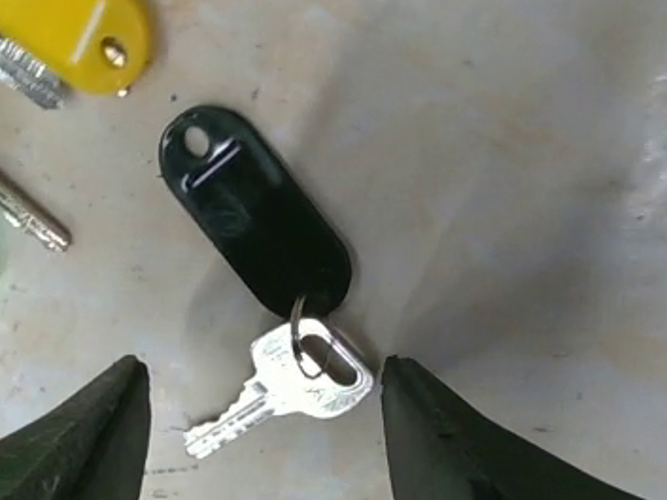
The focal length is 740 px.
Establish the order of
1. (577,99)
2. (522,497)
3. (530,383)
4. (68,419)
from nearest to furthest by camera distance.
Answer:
(522,497) → (68,419) → (577,99) → (530,383)

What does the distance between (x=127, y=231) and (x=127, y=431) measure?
0.050 meters

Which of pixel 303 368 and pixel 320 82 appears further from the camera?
pixel 303 368

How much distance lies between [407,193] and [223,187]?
0.117ft

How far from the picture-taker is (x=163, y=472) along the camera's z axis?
181mm

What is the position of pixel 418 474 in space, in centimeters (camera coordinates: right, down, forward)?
(1.3, 3.4, 11.2)

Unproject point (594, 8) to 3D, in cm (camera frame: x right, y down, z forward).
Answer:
(4.1, -3.8, 12.0)

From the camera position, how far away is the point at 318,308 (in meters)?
0.150

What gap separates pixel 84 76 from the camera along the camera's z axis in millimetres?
140

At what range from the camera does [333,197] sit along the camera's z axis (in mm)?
142

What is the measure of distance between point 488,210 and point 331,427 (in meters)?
0.061

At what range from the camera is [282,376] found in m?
0.160

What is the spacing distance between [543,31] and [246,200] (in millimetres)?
61

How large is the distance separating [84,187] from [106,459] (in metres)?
0.070

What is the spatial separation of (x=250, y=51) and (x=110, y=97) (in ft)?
0.103

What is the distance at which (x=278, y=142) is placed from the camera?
0.462 ft

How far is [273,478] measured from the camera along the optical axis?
173 mm

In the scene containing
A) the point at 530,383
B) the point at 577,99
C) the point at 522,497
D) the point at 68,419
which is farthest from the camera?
the point at 530,383

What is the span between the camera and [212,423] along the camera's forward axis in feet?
0.560

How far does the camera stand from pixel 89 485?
0.312 ft

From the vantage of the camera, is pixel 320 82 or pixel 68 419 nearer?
pixel 68 419

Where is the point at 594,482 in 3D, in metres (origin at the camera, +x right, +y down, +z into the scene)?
(0.029, 0.026, 0.084)

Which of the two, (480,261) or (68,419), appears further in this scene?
(480,261)
